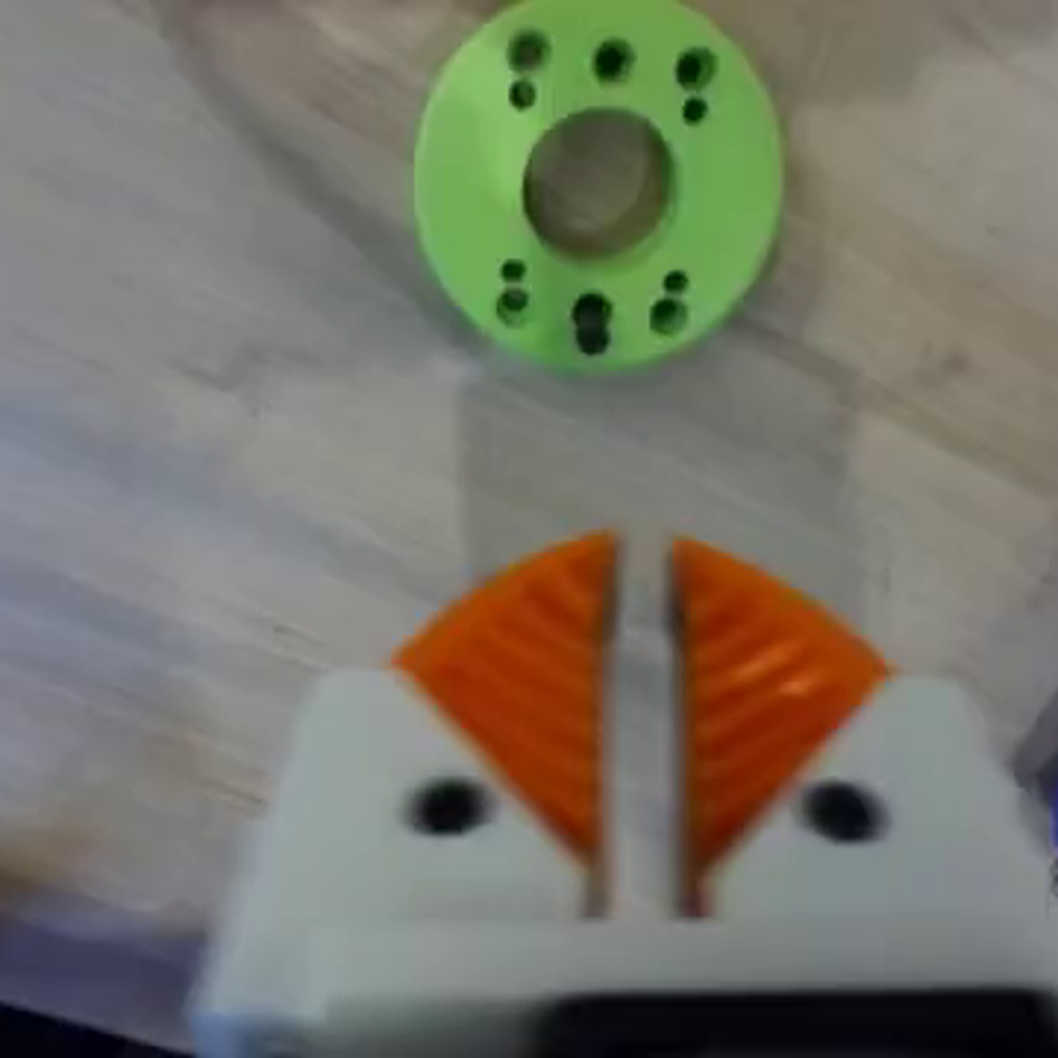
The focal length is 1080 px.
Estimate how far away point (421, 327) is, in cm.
28.3
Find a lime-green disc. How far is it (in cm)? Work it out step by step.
Position in the image: (574, 57)
Edges: (415, 186), (780, 186)
Span in the image = 780 − 415 = 365 px
Physical span ≈ 8.6 cm
Distance = focal length × physical span / span in the image = 1080 × 8.6 / 365 = 25.4 cm
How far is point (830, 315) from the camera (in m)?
0.295
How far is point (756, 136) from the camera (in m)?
0.252
